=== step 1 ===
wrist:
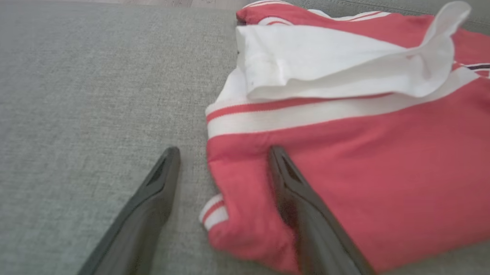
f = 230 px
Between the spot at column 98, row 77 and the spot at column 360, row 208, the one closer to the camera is the spot at column 360, row 208.
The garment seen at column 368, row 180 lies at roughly 10.0 centimetres from the camera.
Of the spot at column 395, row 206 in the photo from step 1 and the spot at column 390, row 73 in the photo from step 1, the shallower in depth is the spot at column 395, row 206 in the photo from step 1.
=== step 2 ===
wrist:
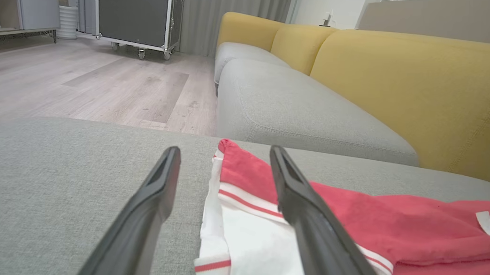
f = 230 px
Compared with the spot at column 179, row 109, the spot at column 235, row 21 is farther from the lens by 112.1 centimetres.
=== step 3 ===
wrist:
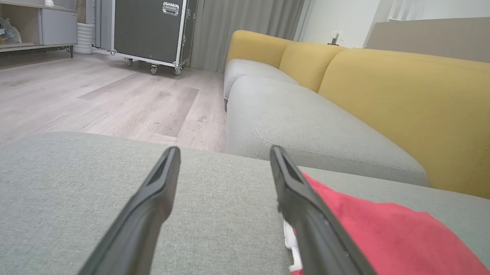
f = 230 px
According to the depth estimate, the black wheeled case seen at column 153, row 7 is 214.2 centimetres from the camera.
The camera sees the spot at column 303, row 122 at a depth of 74.1 centimetres.
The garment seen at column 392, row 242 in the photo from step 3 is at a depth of 22.0 centimetres.
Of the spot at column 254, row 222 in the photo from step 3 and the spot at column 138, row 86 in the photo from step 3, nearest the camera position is the spot at column 254, row 222 in the photo from step 3.
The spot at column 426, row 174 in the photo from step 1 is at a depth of 10.3 centimetres.
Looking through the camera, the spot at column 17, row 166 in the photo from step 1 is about 8.0 centimetres away.
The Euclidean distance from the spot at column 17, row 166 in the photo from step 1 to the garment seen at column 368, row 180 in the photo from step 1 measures 14.3 centimetres.
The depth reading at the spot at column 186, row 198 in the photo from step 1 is 8.5 centimetres.
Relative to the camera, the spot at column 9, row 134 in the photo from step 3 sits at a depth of 84.9 centimetres.
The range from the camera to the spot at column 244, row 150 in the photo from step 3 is 66.8 centimetres.
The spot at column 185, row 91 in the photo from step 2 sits 174.5 centimetres from the camera.
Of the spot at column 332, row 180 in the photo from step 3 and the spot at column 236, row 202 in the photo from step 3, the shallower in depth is the spot at column 236, row 202 in the photo from step 3.
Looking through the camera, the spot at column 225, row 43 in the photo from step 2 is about 238.5 centimetres away.
